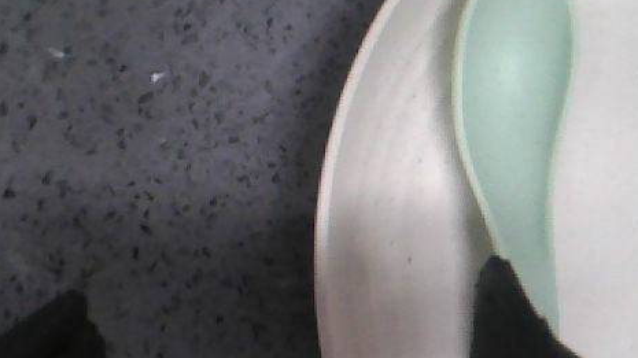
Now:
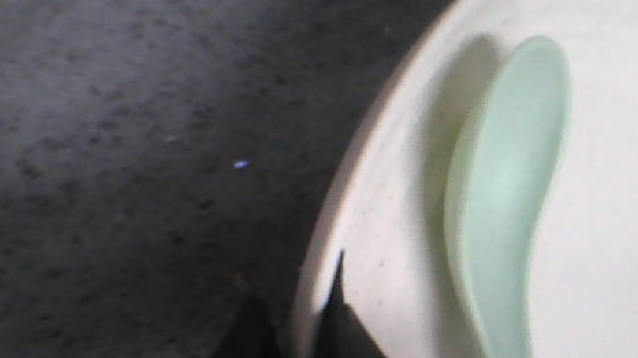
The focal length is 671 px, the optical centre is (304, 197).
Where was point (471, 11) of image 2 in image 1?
moved
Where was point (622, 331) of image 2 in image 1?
out of view
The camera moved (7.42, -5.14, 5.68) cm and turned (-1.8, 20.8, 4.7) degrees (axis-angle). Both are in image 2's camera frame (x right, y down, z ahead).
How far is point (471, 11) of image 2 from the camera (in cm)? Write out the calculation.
Same point in image 1: it moved, so can't triangulate
Estimated depth: about 14.7 cm
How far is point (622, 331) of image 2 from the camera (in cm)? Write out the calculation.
Same point in image 1: out of view, so can't triangulate
Estimated depth: about 20.5 cm
